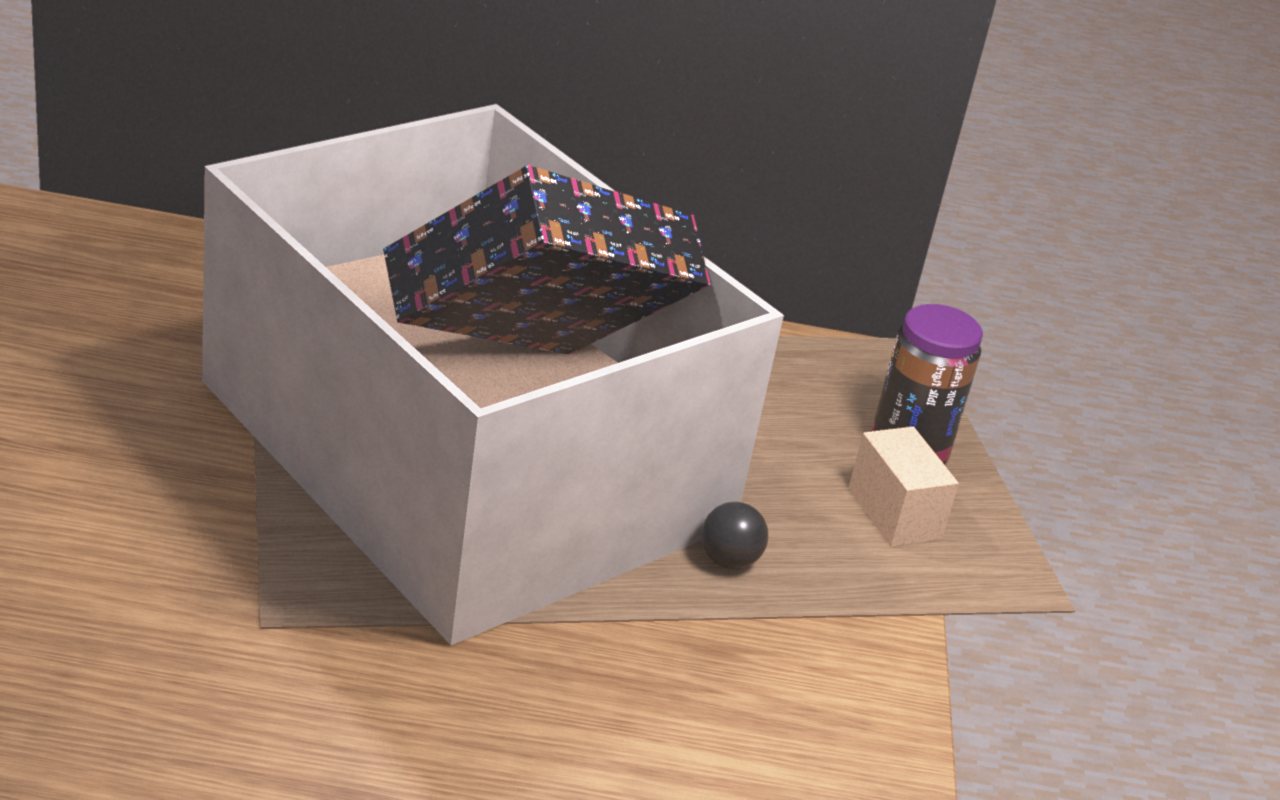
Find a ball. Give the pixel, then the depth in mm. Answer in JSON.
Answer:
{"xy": [734, 535], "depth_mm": 1509}

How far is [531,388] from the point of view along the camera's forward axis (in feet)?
5.003

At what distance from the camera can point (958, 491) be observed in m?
1.685

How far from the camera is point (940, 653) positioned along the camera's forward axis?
4.917 feet

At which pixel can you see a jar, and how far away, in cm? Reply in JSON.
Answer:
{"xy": [930, 375], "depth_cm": 163.1}

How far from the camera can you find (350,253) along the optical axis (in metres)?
1.674

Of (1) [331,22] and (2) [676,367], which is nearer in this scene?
(2) [676,367]

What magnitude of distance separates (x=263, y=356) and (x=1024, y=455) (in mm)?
1726

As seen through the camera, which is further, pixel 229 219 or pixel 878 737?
pixel 229 219

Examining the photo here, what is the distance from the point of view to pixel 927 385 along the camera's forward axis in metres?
1.637

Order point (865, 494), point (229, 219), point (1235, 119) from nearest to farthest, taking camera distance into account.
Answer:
point (229, 219), point (865, 494), point (1235, 119)

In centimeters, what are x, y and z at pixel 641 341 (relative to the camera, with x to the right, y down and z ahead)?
(0.1, -5.2, 161.4)

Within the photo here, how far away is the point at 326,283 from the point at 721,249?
758 mm

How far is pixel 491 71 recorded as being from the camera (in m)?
1.994

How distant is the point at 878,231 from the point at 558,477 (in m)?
0.786

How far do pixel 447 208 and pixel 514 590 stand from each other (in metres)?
0.447

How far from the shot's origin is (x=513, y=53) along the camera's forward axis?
1.979 meters

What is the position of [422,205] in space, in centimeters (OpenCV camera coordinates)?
(-20.3, -18.1, 170.0)

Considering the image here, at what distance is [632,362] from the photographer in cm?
138.0
